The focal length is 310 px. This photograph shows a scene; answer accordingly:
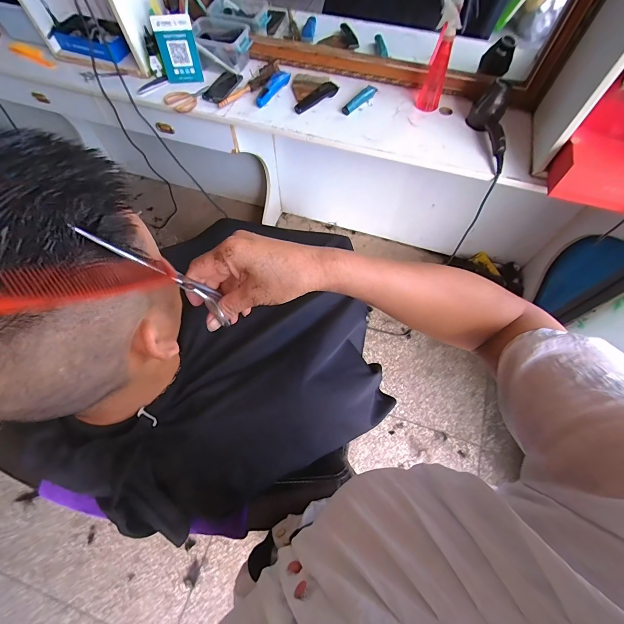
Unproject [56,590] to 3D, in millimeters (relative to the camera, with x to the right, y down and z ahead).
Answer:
(-863, 938, 1062)

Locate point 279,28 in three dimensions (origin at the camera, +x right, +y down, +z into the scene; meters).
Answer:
(-0.125, -1.097, 1.220)

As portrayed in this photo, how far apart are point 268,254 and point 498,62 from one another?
1.226m

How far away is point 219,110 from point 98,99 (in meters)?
0.470

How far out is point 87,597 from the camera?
1.057m

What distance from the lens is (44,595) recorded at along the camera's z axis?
1.054m

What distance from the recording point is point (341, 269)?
27.0cm

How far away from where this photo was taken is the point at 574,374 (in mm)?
224

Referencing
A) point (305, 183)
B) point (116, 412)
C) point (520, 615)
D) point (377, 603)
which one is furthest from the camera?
point (305, 183)

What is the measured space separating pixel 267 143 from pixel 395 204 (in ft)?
2.142

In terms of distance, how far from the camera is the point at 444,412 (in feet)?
4.408

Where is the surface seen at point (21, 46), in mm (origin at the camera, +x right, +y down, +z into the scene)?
(-1047, -955, 1134)

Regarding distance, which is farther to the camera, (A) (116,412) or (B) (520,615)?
(A) (116,412)

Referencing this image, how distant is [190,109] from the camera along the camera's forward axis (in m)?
1.011

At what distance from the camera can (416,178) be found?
1332 mm

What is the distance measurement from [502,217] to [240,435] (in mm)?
1344

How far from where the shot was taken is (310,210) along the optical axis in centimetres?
171.2

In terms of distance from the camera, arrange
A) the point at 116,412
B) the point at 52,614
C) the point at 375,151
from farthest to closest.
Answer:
the point at 52,614 → the point at 375,151 → the point at 116,412

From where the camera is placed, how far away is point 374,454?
1257mm

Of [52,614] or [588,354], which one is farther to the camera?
[52,614]

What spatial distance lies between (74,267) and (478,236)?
1.655 metres

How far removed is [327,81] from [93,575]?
184.6cm
